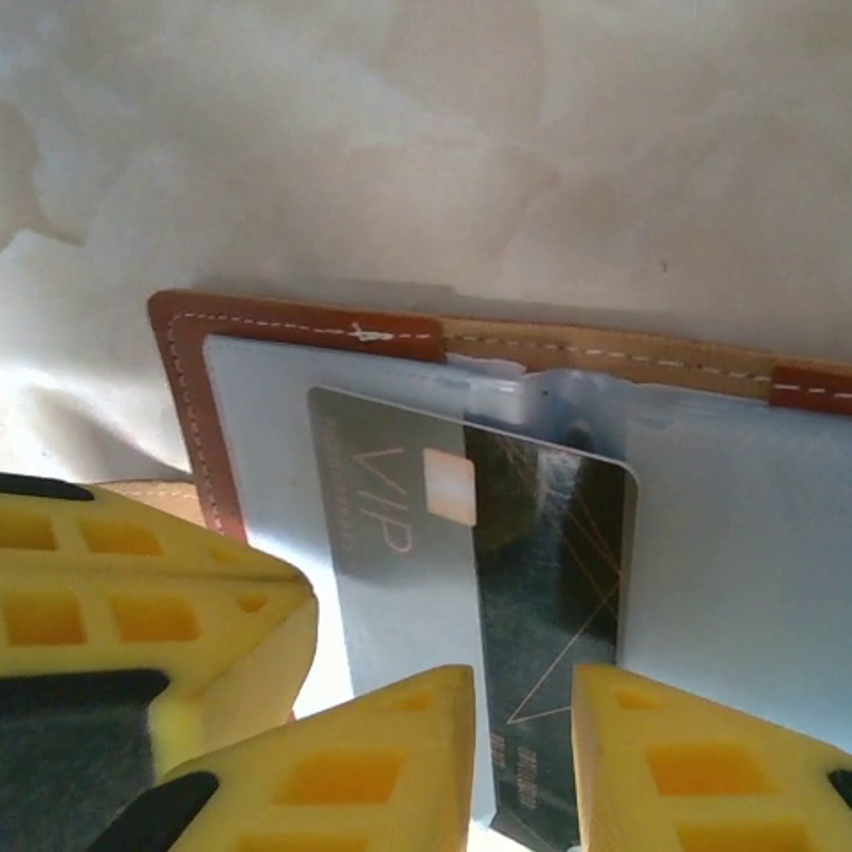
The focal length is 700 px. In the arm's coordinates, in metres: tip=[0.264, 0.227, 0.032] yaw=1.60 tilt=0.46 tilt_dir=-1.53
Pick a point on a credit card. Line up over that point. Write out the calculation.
Credit card: at (547, 535)
Going straight down, the gripper lands at: (559, 643)
Error right in the image ≈ -0.002 m
Error up in the image ≈ 0.018 m
Image right, in the arm's axes = (cos(yaw), sin(yaw)) = (cos(1.60), sin(1.60)) = (-0.029, 1.000)
Image up, in the arm's axes = (-sin(yaw), cos(yaw)) = (-1.000, -0.029)
Move = error right × image right + error up × image up = -0.002 × (-0.029, 1.000) + 0.018 × (-1.000, -0.029) = (-0.018, -0.003) m
New position = tip + move = (0.264, 0.227) + (-0.018, -0.003) = (0.246, 0.224) m
Distance to move = √((-0.018)² + (-0.003)²) = 0.018 m
Lined up already (within 0.02 m)? 0.018 < 0.02, so yes
